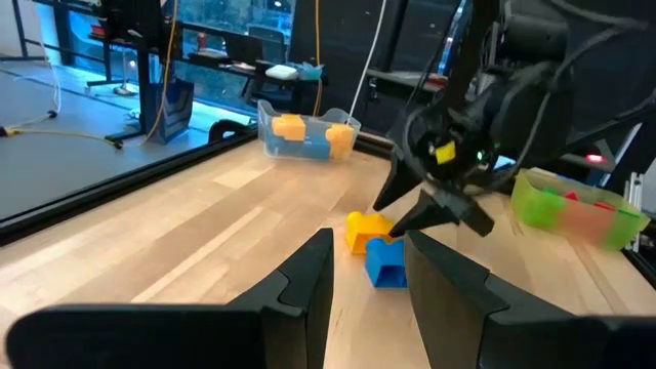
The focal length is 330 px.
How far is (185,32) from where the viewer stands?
2.350 m

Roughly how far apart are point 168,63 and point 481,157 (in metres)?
2.458

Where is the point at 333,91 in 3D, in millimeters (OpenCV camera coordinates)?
(24, -912, 3149)

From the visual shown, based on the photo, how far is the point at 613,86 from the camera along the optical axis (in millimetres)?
2634

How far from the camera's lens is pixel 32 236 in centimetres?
33.0

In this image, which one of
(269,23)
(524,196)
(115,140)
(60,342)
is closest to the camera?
(60,342)

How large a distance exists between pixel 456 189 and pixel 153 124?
2950 mm

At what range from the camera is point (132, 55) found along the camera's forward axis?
3370 millimetres

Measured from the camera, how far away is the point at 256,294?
0.209 feet

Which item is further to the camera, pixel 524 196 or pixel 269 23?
pixel 269 23

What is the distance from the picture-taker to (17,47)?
11.587 feet

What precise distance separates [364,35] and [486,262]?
2.854 m

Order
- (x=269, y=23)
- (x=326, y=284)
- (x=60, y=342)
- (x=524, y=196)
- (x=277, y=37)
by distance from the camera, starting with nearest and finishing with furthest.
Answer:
1. (x=60, y=342)
2. (x=326, y=284)
3. (x=524, y=196)
4. (x=277, y=37)
5. (x=269, y=23)

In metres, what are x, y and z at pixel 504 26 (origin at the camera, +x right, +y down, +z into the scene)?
(0.173, -0.161, 0.326)

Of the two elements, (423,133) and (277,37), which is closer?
(423,133)

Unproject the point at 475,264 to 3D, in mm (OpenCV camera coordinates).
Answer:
(34, 18, 79)

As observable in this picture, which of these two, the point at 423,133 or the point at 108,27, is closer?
the point at 423,133

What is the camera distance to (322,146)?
0.652 m

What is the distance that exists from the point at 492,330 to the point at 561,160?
3.332 ft

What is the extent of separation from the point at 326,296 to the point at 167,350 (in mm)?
54

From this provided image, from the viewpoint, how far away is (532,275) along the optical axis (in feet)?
1.457

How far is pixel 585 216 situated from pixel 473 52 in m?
0.391

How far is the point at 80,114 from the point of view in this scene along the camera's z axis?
293.5cm
